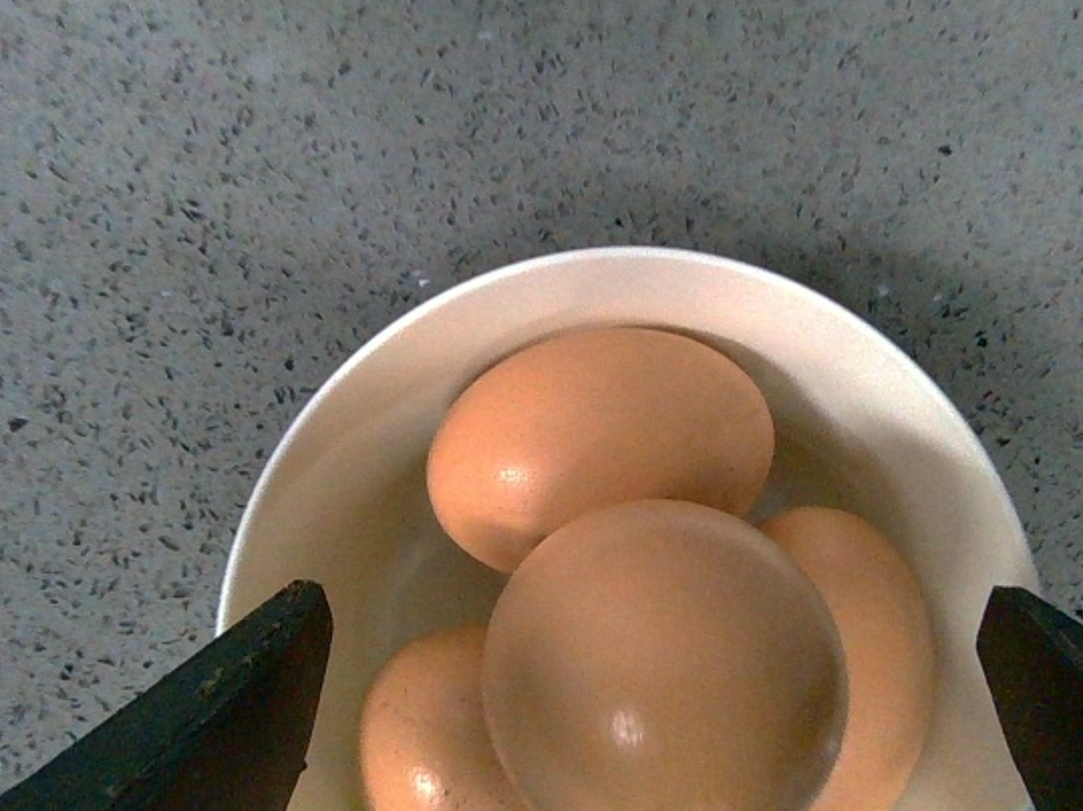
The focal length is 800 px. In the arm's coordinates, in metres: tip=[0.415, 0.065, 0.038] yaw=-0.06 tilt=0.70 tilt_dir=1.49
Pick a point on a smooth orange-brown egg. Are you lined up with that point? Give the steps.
Smooth orange-brown egg: at (854, 568)
Spot straight below the gripper: (639, 608)
Gap right in the image ≈ 0.035 m
Gap up in the image ≈ 0.005 m
Image right, in the arm's axes = (cos(yaw), sin(yaw)) = (cos(-0.06), sin(-0.06)) = (0.998, -0.060)
Image up, in the arm's axes = (-sin(yaw), cos(yaw)) = (0.060, 0.998)
Move = gap right × image right + gap up × image up = 0.035 × (0.998, -0.060) + 0.005 × (0.060, 0.998) = (0.035, 0.003) m
Goal = tip + move = (0.415, 0.065) + (0.035, 0.003) = (0.450, 0.068) m
Distance to move = √(0.035² + 0.003²) = 0.035 m
Lined up (within 0.02 m)? 0.035 ≥ 0.02, so no
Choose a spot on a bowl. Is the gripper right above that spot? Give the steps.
Bowl: at (872, 443)
Spot straight below the gripper: (639, 608)
Gap right in the image ≈ 0.040 m
Gap up in the image ≈ 0.024 m
Image right, in the arm's axes = (cos(yaw), sin(yaw)) = (cos(-0.06), sin(-0.06)) = (0.998, -0.060)
Image up, in the arm's axes = (-sin(yaw), cos(yaw)) = (0.060, 0.998)
Move = gap right × image right + gap up × image up = 0.040 × (0.998, -0.060) + 0.024 × (0.060, 0.998) = (0.041, 0.022) m
Goal = tip + move = (0.415, 0.065) + (0.041, 0.022) = (0.456, 0.087) m
Distance to move = √(0.041² + 0.022²) = 0.047 m
Lined up (within 0.02 m)? 0.047 ≥ 0.02, so no
